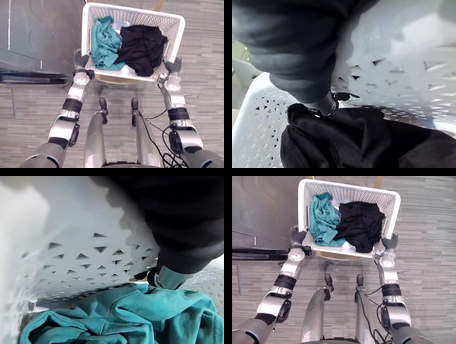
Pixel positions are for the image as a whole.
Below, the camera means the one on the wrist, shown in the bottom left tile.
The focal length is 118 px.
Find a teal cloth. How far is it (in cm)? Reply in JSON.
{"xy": [117, 319], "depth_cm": 11.9}
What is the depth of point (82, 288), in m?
0.113
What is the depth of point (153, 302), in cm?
12.3
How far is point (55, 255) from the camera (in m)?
0.066
